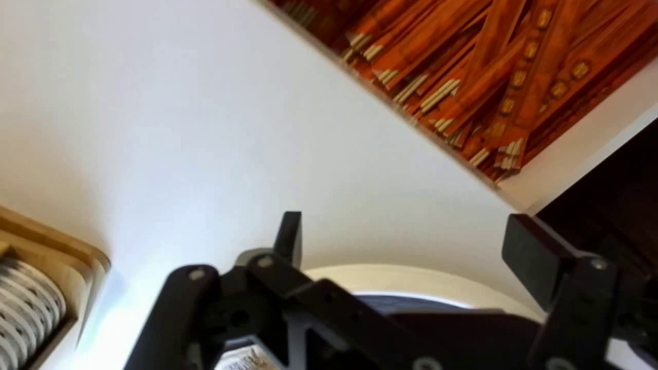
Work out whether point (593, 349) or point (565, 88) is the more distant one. point (565, 88)
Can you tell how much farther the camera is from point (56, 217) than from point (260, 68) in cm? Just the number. 7.2
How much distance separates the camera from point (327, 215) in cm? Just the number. 31.2
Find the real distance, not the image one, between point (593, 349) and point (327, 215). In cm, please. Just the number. 24.5
